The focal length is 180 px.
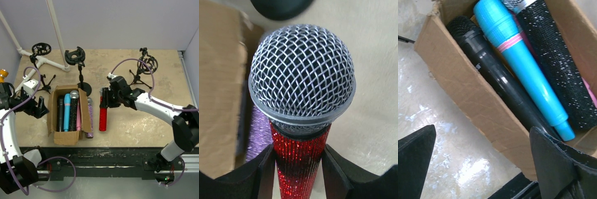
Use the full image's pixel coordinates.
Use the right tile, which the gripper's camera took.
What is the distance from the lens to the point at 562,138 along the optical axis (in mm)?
279

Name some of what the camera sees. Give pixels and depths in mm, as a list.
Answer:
- table (412, 116): 297 mm

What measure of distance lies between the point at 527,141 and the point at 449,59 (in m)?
0.128

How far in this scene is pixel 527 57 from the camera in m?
0.243

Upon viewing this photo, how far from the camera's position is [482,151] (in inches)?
12.69

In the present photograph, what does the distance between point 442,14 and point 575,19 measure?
164mm

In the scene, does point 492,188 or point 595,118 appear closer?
point 595,118

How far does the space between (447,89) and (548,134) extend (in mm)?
157

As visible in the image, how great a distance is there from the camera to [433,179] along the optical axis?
0.993 feet

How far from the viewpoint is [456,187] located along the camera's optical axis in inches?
12.24

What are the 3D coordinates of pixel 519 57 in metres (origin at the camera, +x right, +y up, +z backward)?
(0.029, 0.056, -0.242)

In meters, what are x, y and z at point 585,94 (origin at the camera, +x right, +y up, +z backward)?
(0.119, 0.007, -0.246)

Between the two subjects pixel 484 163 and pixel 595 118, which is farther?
pixel 484 163

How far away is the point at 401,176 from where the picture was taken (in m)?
0.089

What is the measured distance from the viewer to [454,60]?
0.637 ft

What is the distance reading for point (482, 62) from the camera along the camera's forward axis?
9.71 inches

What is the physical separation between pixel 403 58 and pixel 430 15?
14.6 centimetres

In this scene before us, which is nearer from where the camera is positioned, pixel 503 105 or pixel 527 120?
pixel 503 105
